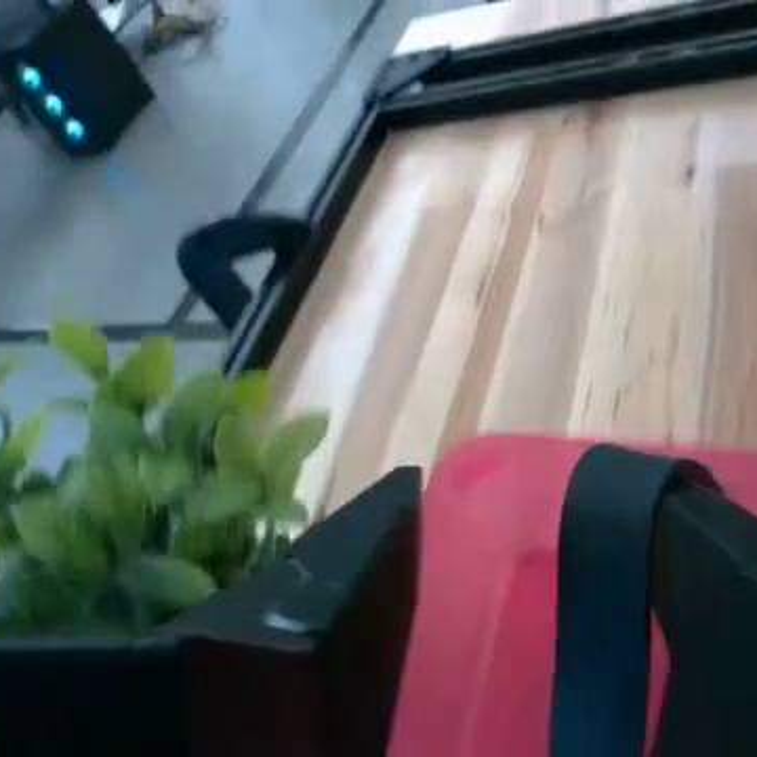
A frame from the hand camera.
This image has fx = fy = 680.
Q: Pretend the robot grabs the green potted plant located at 83,547 and brings it to the black strap located at 625,480. Does the gripper carry it left or right in the frame?
A: right
Q: With respect to the green potted plant located at 83,547, where is the black strap located at 625,480 in depth from the camera: closer or farther?
A: closer
